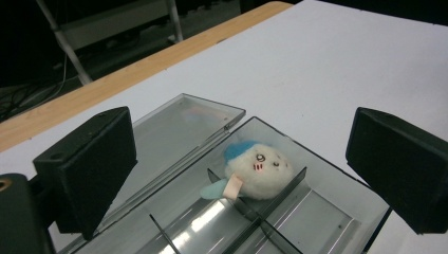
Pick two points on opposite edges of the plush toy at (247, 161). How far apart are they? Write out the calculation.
Physical size ~ 4.6 cm
Edges: (247, 141), (247, 196)
Size in the image = 196 - 141 = 55 px
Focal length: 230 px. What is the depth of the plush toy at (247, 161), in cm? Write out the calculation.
Depth = focal length * physical size / size in the image = 230 * 4.6 / 55 = 19.2 cm
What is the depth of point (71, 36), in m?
1.418
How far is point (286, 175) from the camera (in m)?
0.184
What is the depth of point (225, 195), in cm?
16.5
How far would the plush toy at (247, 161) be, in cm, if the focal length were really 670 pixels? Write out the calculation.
Depth = focal length * physical size / size in the image = 670 * 4.6 / 55 = 56.0 cm
